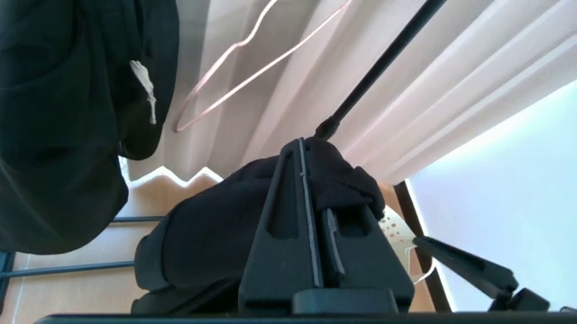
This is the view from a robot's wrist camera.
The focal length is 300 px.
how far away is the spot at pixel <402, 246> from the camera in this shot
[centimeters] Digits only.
121.4

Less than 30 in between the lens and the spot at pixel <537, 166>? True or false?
False

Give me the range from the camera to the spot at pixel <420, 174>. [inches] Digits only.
62.4

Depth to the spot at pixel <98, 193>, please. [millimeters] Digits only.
402

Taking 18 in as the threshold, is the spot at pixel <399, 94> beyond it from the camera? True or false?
True

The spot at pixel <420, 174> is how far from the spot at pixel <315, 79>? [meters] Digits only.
0.995

